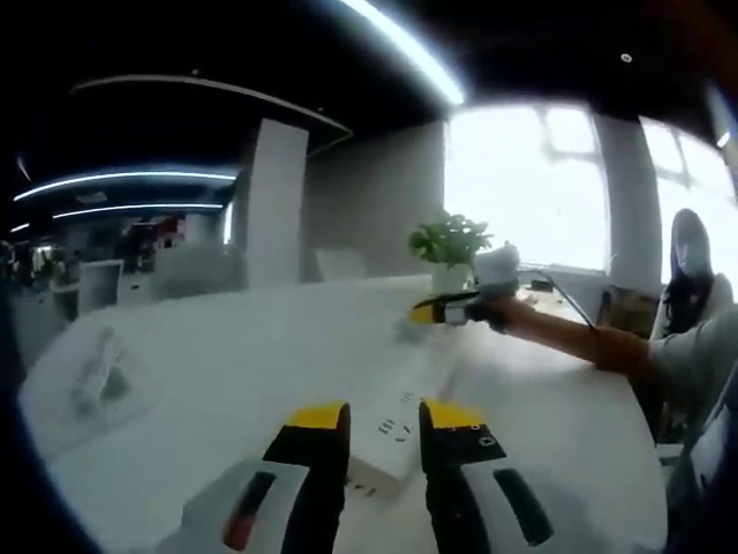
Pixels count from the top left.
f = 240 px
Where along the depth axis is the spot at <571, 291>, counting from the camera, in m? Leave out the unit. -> 1.725
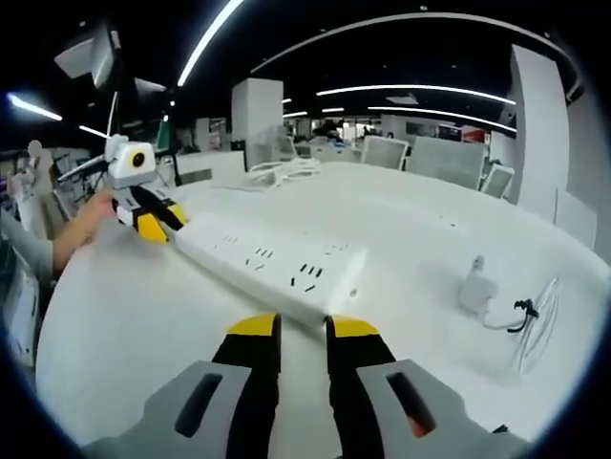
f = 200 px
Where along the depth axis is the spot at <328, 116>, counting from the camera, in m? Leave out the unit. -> 4.511
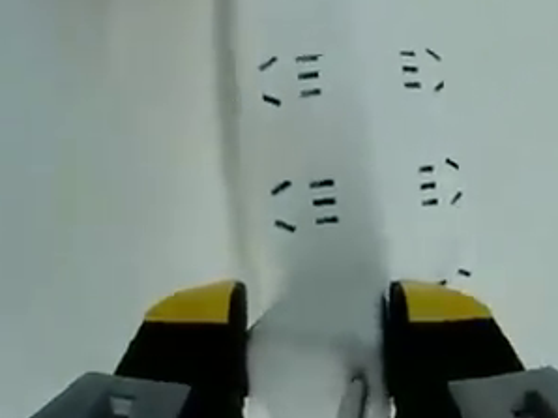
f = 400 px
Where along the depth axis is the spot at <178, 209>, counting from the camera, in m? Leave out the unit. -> 0.164
